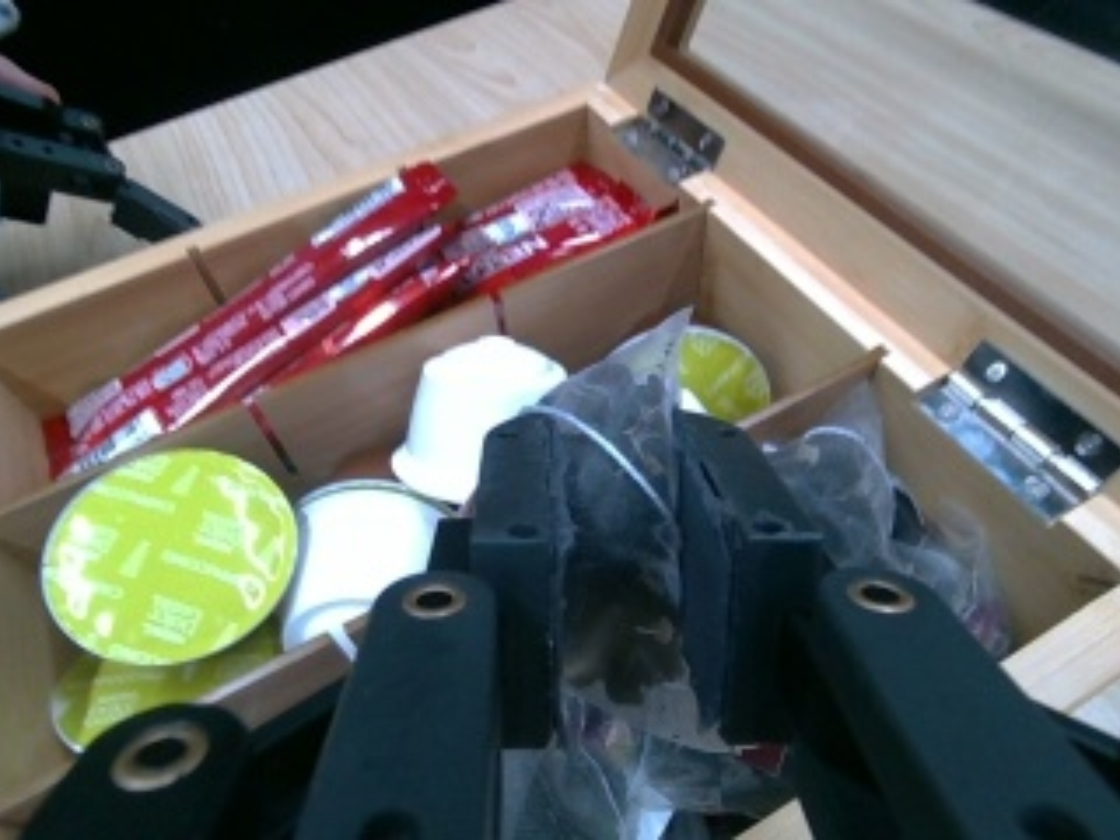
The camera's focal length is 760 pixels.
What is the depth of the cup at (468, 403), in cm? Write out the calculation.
True size: about 4.5 cm
Edges: (404, 482), (518, 344)
Size in pixels = sqrt((518 - 404)^2 + (482 - 344)^2) = 179 px
Depth = focal length * true size / size in pixels = 760 * 4.5 / 179 = 19.1 cm
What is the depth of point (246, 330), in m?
0.23
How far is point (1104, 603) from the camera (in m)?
0.14
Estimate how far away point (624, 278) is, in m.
0.22
